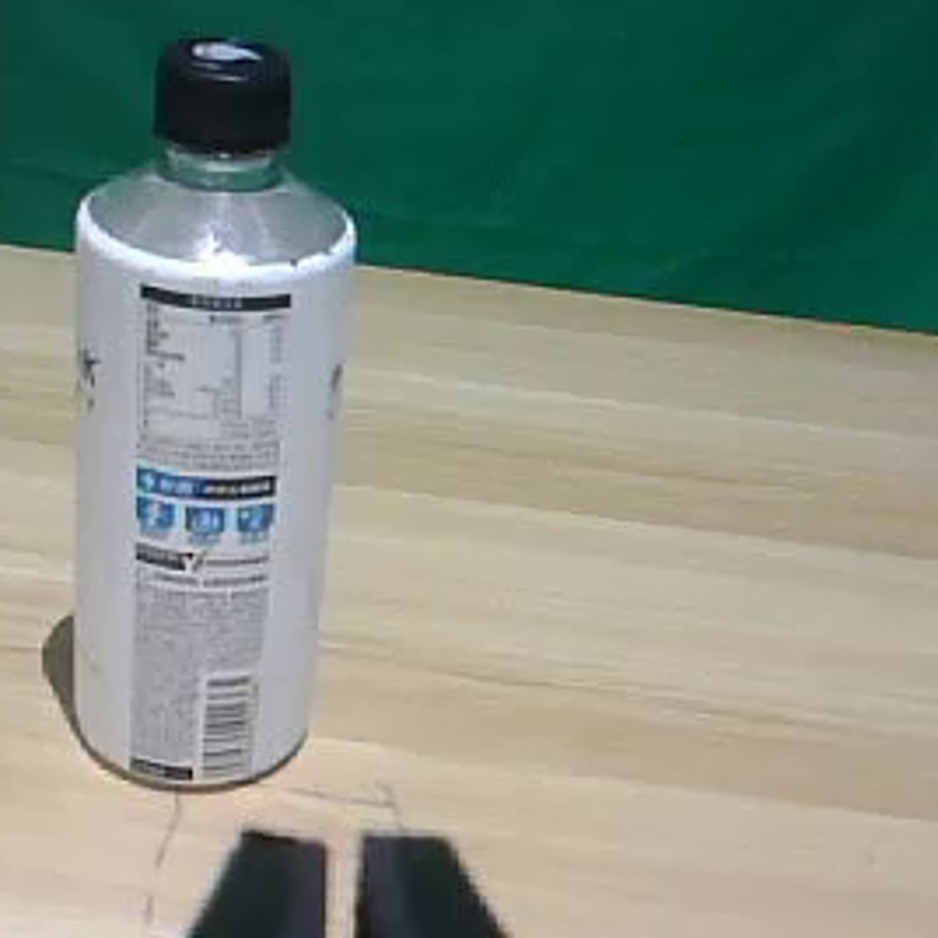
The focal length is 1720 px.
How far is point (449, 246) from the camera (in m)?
1.017
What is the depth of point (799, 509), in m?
0.612
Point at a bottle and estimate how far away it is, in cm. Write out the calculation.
Pixel: (211, 470)
Endpoints: (198, 790), (221, 41)
Apparent span = sqrt((221 - 198)^2 + (790 - 41)^2) = 749 px
Physical span ≈ 19.0 cm
Distance from the camera = focal length * physical span / apparent span = 1720 * 19.0 / 749 = 43.6 cm
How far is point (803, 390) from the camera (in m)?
0.691
